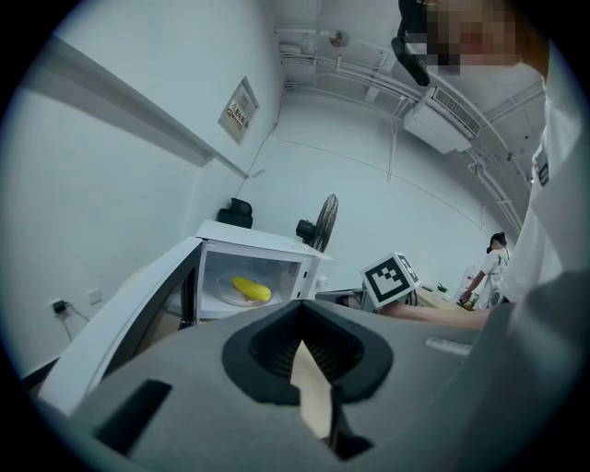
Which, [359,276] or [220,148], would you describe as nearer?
[220,148]

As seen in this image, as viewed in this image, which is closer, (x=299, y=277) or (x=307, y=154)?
(x=299, y=277)

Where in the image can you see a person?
(493,268)

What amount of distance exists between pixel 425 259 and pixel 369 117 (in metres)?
2.315

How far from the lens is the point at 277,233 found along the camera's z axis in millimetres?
1755

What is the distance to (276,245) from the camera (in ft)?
1.431

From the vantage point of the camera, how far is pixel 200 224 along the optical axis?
115.2 cm

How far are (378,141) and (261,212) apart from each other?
1.915m

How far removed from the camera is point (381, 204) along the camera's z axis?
1673 mm

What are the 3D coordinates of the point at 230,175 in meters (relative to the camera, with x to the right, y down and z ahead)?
(-0.715, -0.623, 1.330)

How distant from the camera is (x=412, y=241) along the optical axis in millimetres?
1694

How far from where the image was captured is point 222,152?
40.39 inches

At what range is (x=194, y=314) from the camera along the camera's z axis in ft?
0.868

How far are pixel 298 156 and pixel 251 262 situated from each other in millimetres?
1570

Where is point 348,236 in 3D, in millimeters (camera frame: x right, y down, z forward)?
(635, 29, 1725)

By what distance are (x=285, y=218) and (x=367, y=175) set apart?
121.9cm

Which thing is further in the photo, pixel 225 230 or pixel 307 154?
pixel 307 154

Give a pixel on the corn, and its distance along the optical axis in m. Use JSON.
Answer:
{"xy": [251, 290], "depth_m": 0.427}

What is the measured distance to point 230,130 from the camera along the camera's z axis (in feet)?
3.379
